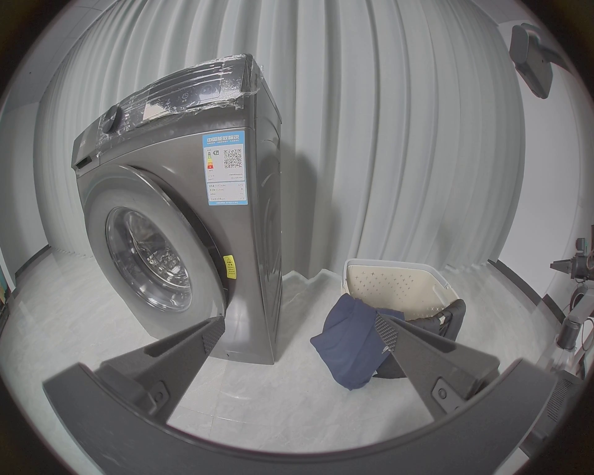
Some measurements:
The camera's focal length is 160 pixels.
The distance from the camera to the spot at pixel (262, 244) is 30.5 cm.
The distance from the camera to the basket at (396, 285) is 57.3 cm.
The distance from the camera to the spot at pixel (345, 330) is 35.4 cm.
The distance from the camera to the spot at pixel (374, 293) is 60.6 cm.
